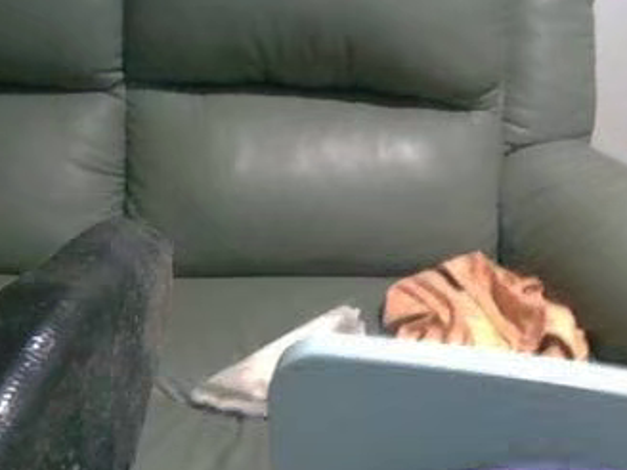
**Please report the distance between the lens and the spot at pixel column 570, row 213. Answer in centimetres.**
I'd estimate 97.4 centimetres.

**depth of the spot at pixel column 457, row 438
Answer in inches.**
19.6 inches, roughly.

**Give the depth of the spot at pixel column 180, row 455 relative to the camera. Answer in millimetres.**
About 685 millimetres from the camera.

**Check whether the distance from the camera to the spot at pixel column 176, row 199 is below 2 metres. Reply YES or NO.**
YES.

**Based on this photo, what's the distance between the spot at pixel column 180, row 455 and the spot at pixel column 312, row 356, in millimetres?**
249 millimetres

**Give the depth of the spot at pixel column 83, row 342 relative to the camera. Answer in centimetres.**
The camera is 7.2 centimetres from the spot at pixel column 83, row 342.

